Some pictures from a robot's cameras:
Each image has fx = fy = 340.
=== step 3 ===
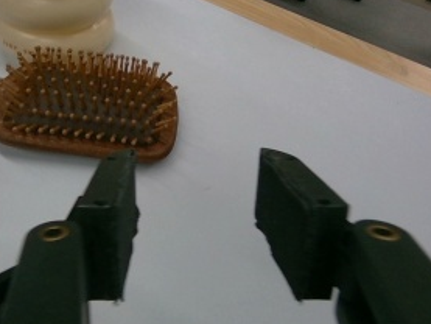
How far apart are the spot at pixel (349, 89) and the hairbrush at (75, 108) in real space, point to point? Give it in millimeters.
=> ~249 mm.
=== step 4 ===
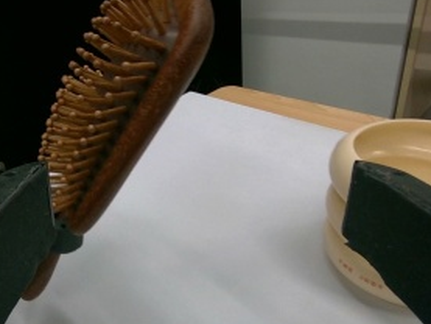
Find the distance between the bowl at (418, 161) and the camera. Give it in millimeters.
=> ~254 mm.
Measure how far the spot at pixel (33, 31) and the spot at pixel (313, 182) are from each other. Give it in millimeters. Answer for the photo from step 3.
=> ~240 mm.
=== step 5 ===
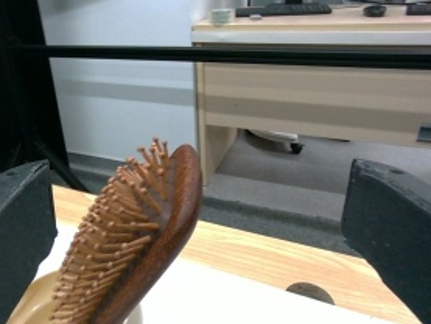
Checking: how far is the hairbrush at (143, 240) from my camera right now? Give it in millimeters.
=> ~146 mm.
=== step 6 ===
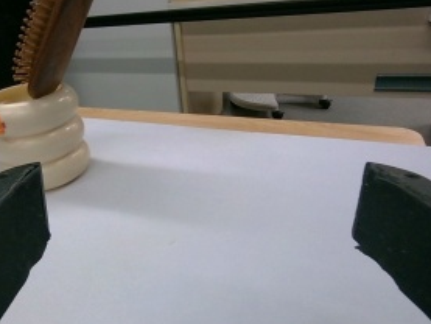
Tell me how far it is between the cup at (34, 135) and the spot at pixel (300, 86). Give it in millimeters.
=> ~1294 mm.
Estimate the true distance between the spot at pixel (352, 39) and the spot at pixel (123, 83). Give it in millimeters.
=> ~1007 mm.
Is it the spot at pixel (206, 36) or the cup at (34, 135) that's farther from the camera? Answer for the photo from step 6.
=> The spot at pixel (206, 36).
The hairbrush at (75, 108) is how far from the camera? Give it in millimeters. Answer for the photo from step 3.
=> ~219 mm.
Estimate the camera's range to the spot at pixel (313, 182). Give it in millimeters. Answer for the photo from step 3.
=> ~84 mm.
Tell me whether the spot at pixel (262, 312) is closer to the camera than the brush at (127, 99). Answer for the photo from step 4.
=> No.
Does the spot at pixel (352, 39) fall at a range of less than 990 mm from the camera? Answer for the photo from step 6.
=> No.
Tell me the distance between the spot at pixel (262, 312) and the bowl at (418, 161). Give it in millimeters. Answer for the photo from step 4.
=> ~152 mm.
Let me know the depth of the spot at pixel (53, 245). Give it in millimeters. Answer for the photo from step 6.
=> ~269 mm.
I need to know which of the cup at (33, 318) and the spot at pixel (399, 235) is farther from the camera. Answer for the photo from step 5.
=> The cup at (33, 318).
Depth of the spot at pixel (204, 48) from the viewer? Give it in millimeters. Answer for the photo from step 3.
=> ~327 mm.
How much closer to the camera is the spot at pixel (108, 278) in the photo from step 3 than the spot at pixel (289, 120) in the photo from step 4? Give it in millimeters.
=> 411 mm.
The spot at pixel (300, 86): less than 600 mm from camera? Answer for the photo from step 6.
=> No.
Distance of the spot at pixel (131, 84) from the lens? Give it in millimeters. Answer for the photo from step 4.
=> ~136 mm.
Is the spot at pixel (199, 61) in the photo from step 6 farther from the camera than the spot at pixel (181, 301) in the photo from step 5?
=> Yes.
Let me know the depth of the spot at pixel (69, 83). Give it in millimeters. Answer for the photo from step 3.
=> ~227 mm.
